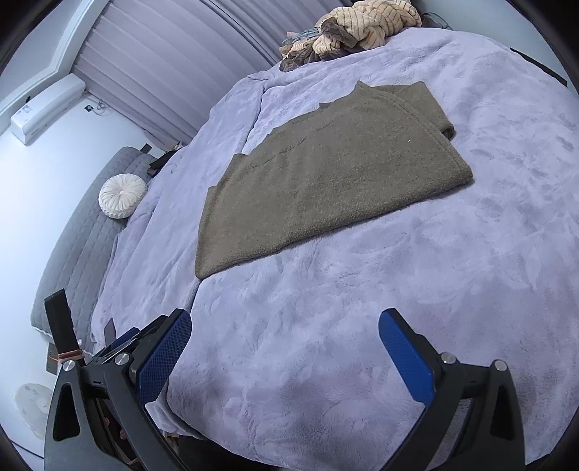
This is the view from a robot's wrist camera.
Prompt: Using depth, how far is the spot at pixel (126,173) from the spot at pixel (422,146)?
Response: 1744 mm

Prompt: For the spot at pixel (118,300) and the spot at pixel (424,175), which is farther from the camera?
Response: The spot at pixel (118,300)

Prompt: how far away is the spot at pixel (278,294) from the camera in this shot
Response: 238 mm

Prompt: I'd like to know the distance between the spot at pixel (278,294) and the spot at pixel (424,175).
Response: 195 mm

